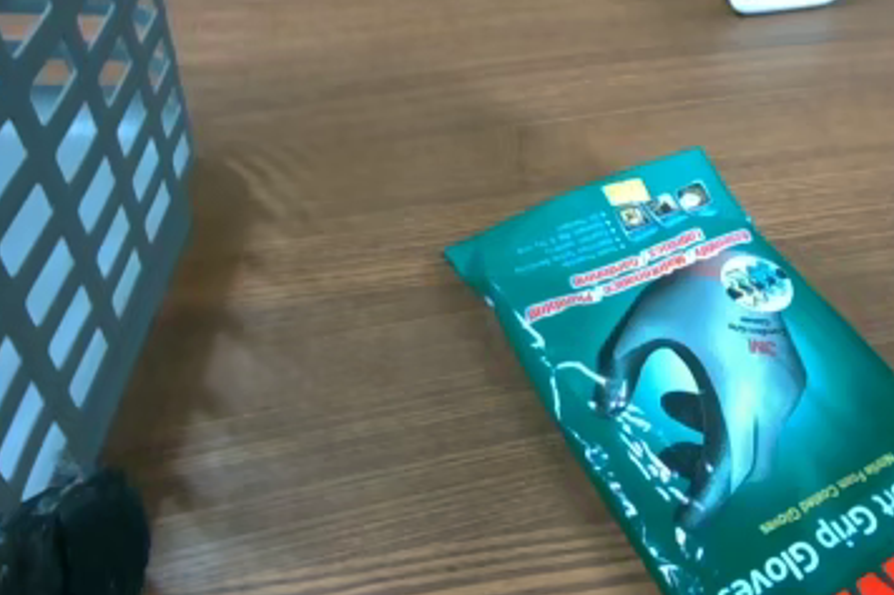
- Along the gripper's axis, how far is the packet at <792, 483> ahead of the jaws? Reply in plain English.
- 5.8 inches or so.
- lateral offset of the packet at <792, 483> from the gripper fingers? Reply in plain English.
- Something like 3.1 inches right.
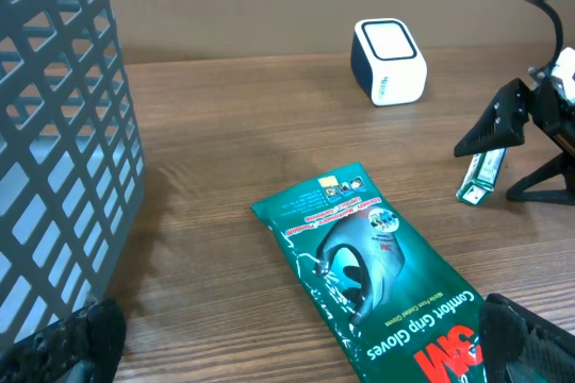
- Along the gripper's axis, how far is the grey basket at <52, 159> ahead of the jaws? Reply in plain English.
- 4.4 inches or so.
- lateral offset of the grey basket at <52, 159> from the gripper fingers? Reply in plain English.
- Something like 5.6 inches left.
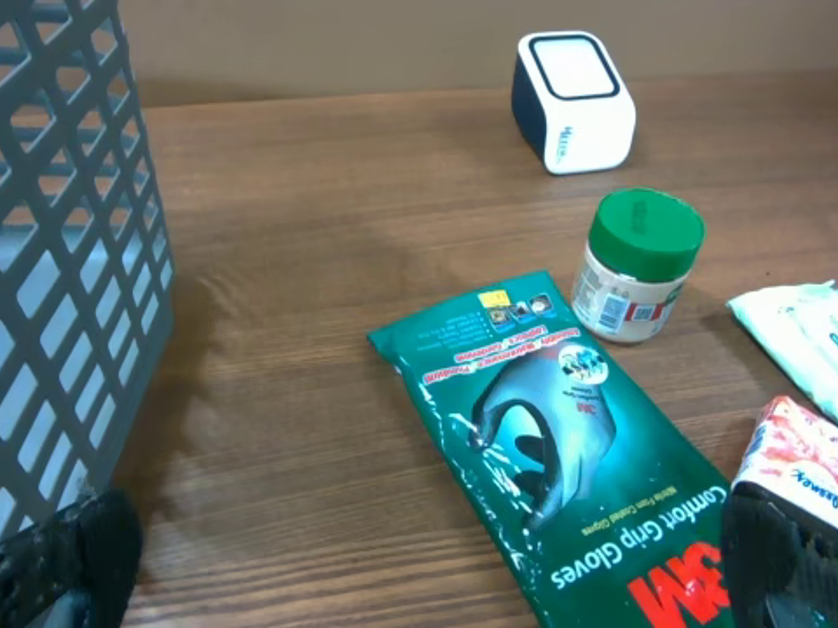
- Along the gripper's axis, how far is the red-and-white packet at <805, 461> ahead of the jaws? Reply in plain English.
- 6.3 inches or so.
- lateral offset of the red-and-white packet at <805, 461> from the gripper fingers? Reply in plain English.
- Something like 7.7 inches right.
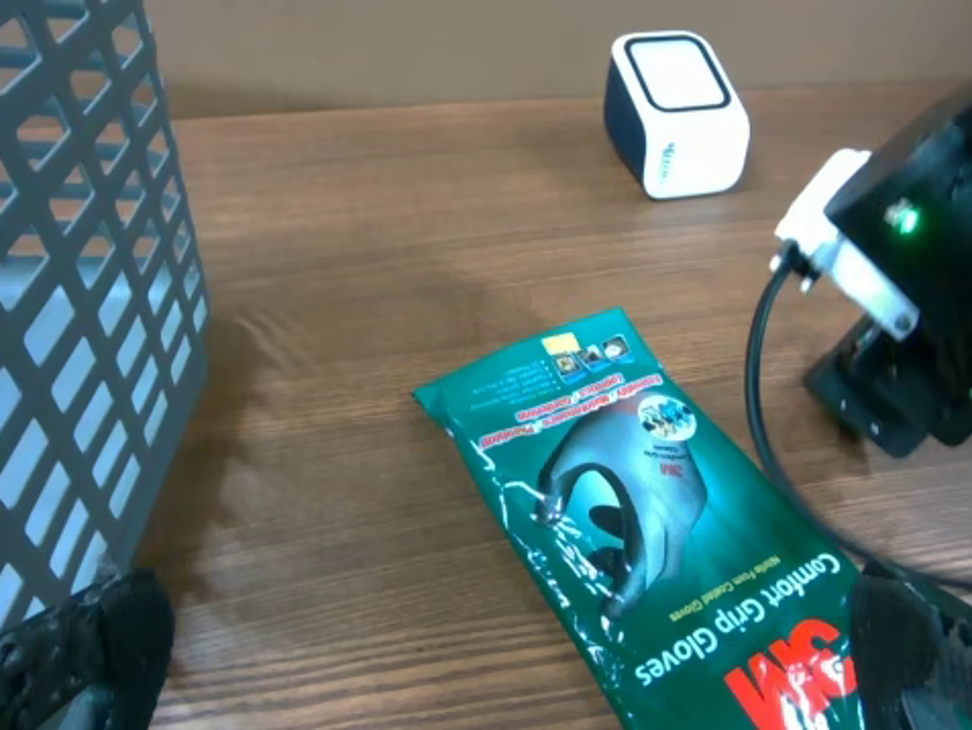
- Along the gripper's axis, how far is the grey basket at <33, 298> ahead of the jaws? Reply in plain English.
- 4.4 inches or so.
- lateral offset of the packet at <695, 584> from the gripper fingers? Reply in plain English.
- Something like 3.1 inches right.
